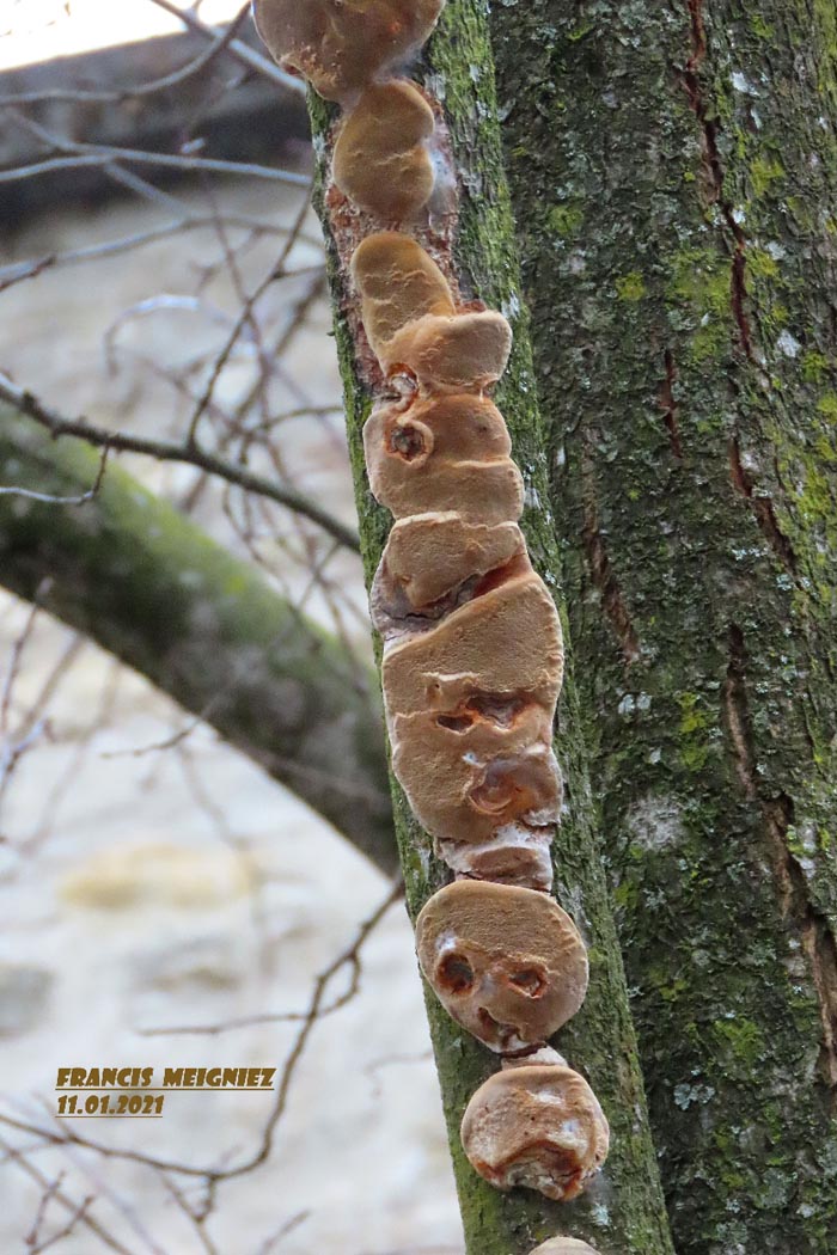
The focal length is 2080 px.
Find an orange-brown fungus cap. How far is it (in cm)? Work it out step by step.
Pixel: (480, 652)
Edge pixels: (384, 689), (557, 622)
Span in the image = √((557 - 384)² + (689 - 622)²) = 186 px
Actual span ≈ 5.0 cm
Depth = focal length × actual span / span in the image = 2080 × 5.0 / 186 = 55.9 cm
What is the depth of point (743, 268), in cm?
67.4
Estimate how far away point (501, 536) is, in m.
0.562
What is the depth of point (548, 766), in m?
0.559
